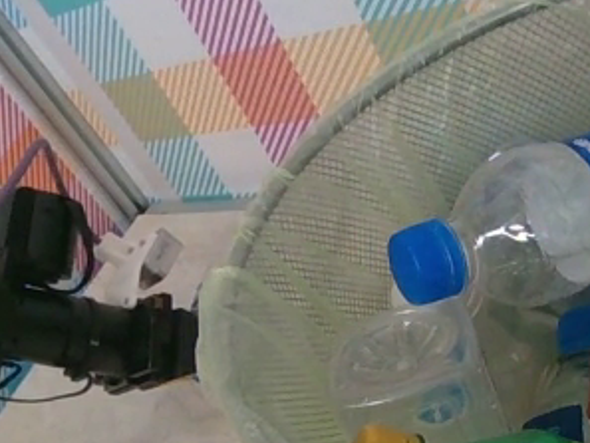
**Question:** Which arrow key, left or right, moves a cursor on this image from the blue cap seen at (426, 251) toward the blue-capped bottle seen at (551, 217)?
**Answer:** right

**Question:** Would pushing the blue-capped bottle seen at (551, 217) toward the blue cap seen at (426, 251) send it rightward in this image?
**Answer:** no

